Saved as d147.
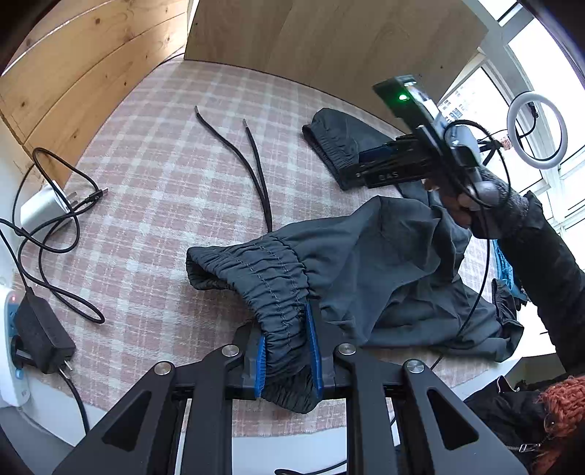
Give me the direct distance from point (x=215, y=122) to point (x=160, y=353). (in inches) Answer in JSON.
{"value_in": 10.8}
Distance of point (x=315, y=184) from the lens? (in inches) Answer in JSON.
{"value_in": 10.7}
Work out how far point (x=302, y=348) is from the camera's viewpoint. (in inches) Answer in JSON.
{"value_in": 4.3}
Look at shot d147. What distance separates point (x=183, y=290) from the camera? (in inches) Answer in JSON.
{"value_in": 7.1}
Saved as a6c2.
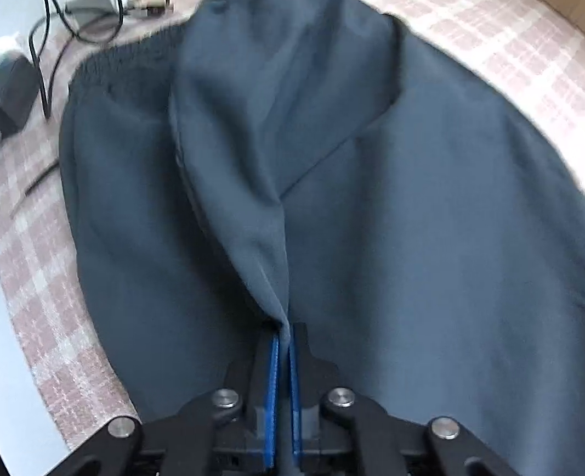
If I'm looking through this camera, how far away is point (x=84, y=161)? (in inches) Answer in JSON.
{"value_in": 5.8}
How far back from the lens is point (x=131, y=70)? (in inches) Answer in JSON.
{"value_in": 6.9}
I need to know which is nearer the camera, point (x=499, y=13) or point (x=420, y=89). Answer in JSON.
{"value": "point (x=420, y=89)"}
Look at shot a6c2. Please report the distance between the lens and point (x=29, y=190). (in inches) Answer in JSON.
{"value_in": 7.4}
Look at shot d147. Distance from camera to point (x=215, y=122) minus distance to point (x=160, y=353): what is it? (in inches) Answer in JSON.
{"value_in": 3.7}
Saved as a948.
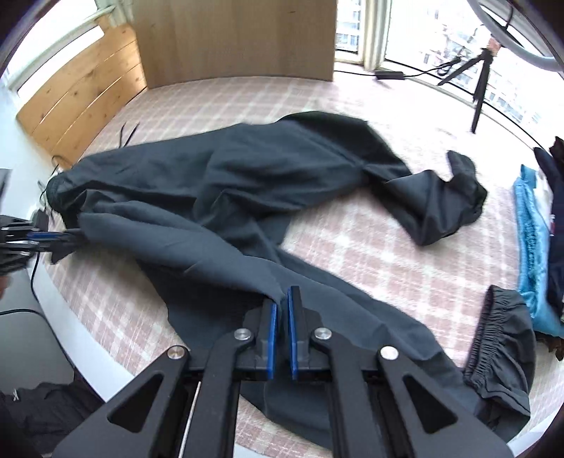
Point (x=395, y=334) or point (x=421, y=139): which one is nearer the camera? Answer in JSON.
{"value": "point (x=395, y=334)"}
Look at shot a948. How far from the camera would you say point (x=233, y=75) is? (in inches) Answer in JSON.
{"value_in": 15.7}
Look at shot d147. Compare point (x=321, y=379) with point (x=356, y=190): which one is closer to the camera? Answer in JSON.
{"value": "point (x=321, y=379)"}
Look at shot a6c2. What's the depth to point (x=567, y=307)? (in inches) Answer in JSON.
{"value_in": 4.7}
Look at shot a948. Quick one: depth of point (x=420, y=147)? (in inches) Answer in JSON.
{"value_in": 10.3}
